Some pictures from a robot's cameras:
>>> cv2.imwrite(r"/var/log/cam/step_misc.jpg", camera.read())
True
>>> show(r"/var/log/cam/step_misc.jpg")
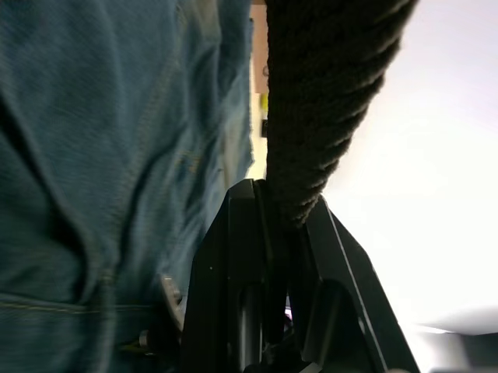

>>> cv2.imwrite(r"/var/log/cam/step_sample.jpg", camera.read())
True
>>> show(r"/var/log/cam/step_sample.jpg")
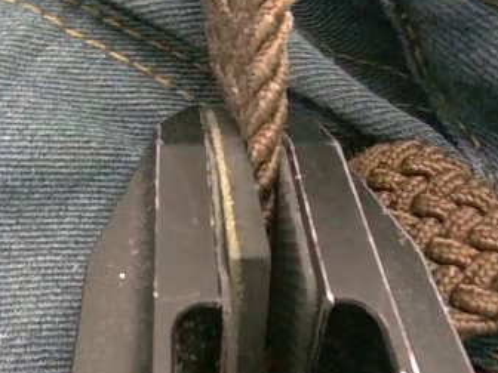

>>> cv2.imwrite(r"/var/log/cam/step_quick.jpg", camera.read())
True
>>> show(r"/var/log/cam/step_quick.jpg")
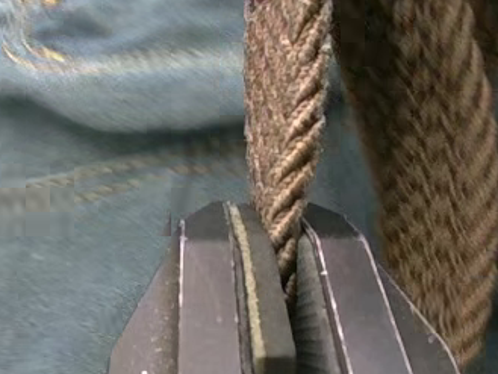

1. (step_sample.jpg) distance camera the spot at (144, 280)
Approx. 0.059 metres
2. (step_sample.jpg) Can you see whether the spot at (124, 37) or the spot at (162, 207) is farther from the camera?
The spot at (124, 37)
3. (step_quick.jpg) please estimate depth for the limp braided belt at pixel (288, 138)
Approx. 0.078 metres
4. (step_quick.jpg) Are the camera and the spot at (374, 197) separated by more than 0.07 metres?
Yes
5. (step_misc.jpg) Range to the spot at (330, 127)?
Approx. 0.056 metres
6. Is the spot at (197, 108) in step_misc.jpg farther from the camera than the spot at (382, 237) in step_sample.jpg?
Yes
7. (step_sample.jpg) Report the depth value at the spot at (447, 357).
Approx. 0.058 metres
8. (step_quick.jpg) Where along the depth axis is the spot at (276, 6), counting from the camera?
Approx. 0.087 metres
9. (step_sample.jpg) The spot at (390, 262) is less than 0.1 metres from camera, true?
Yes
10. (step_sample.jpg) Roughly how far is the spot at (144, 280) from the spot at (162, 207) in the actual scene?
Approx. 0.009 metres
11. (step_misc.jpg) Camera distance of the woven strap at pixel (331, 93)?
Approx. 0.054 metres
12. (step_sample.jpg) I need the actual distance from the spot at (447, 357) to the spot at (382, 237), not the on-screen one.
Approx. 0.013 metres
